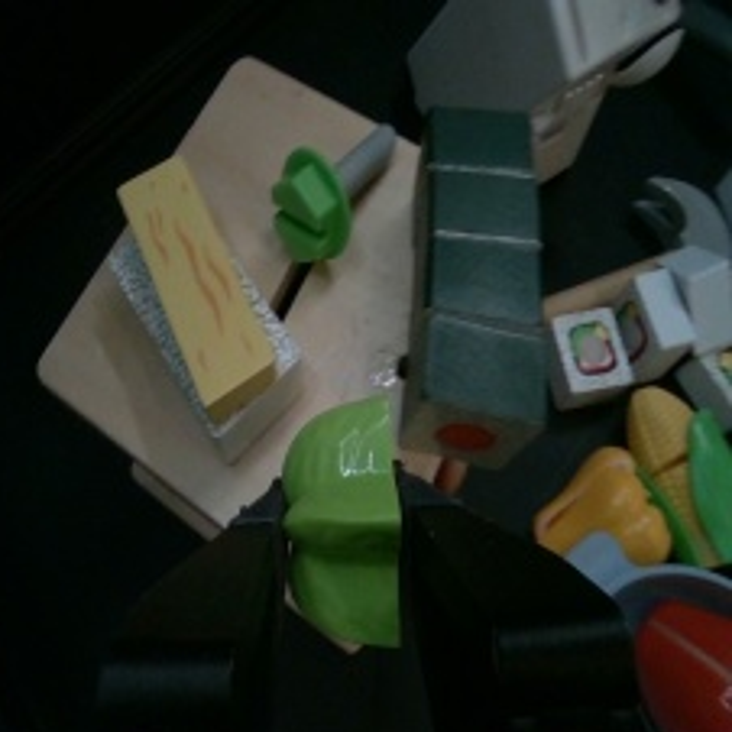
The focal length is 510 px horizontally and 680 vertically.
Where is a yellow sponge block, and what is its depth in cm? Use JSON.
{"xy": [228, 357], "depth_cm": 16.2}
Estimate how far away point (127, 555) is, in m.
0.285
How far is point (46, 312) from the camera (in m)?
0.331
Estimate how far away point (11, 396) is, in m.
0.315
